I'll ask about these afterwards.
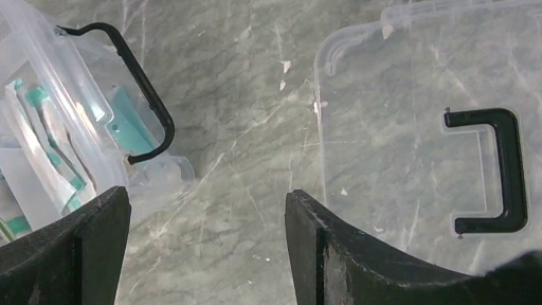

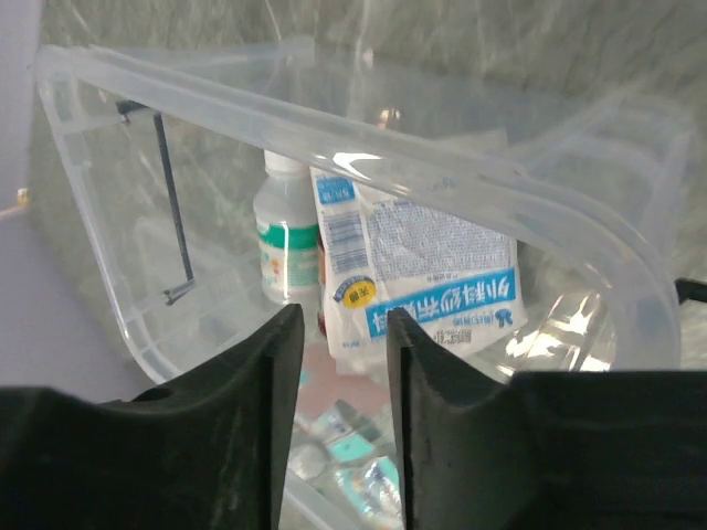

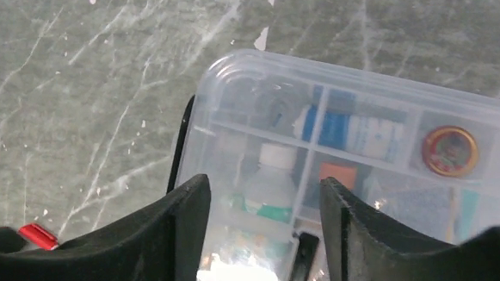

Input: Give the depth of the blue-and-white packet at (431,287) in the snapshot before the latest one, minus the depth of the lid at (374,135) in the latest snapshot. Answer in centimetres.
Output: 4 centimeters
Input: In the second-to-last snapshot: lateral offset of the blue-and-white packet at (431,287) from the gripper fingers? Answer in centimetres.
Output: right: 3 centimeters
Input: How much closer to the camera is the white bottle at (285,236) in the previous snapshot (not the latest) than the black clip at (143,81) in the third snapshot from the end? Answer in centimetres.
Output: 5 centimeters
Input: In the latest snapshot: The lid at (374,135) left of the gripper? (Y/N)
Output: N
